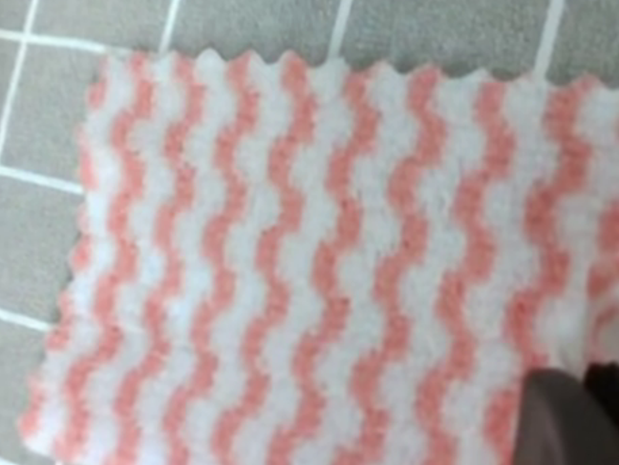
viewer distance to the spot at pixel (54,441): 22 centimeters
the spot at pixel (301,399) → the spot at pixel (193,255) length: 5 centimeters
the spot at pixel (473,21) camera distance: 19 centimeters
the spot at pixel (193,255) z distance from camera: 21 centimeters
